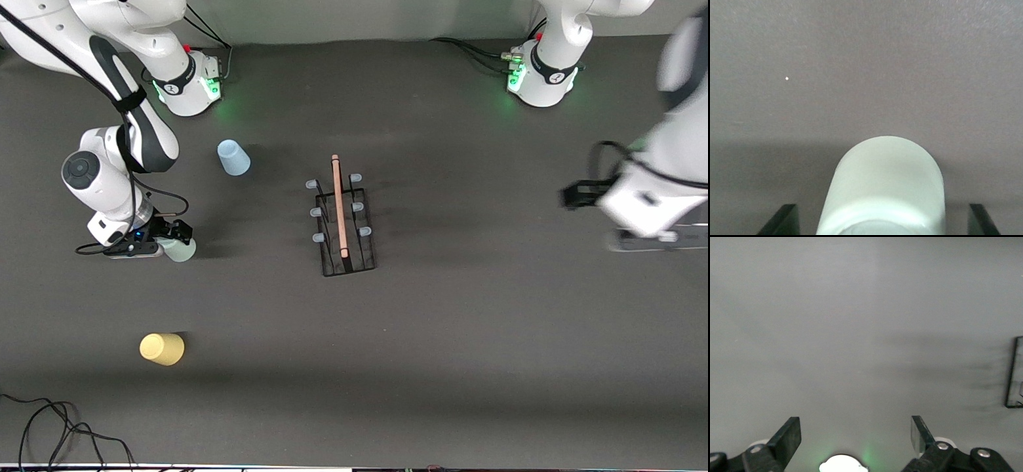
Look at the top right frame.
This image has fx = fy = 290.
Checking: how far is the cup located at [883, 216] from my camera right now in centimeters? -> 11.4 cm.
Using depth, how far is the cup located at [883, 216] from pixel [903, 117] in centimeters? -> 9.0 cm.
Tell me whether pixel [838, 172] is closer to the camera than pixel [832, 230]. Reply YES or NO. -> NO.
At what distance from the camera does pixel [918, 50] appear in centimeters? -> 18.7 cm.
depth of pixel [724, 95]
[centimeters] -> 20.4 cm.
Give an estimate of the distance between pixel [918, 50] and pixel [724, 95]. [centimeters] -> 13.3 cm.
